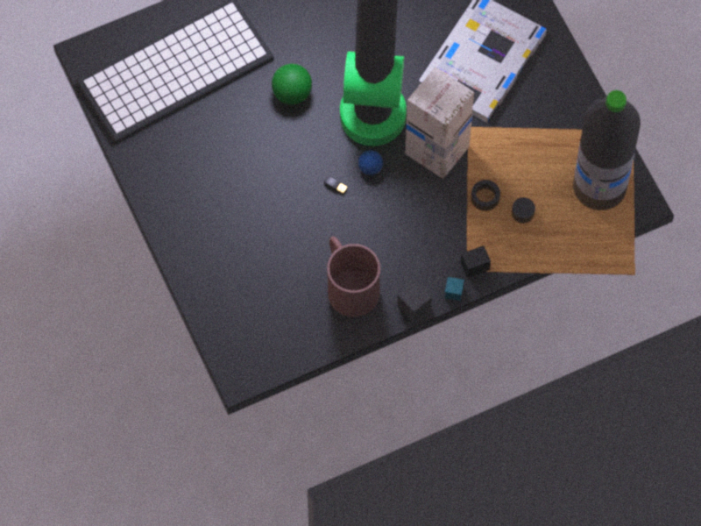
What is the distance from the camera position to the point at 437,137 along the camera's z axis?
172.57 inches

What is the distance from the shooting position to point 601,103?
4.254 m

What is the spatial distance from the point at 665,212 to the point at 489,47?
1.323 ft

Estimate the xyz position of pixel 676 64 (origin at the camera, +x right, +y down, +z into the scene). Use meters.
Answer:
(0.639, -0.389, 5.432)

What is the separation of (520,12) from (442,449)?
3.581 ft

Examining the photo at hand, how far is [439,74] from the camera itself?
4360 mm

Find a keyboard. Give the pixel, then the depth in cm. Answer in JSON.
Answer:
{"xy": [174, 70], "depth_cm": 456.5}

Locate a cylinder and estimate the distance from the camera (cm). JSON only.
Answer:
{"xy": [523, 209], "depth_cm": 445.9}

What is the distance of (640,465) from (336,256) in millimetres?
575

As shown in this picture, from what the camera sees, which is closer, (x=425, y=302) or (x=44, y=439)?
(x=425, y=302)

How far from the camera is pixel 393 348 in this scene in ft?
17.038

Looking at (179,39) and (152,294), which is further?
(152,294)

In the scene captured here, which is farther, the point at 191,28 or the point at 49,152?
the point at 49,152

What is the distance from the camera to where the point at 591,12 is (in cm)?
547.8

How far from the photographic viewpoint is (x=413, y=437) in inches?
201.66

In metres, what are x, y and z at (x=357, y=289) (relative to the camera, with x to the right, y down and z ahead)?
(0.010, 0.043, 4.422)

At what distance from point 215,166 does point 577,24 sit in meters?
1.206

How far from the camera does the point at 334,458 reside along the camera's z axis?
16.754 ft

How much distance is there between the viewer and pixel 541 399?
3.788 metres
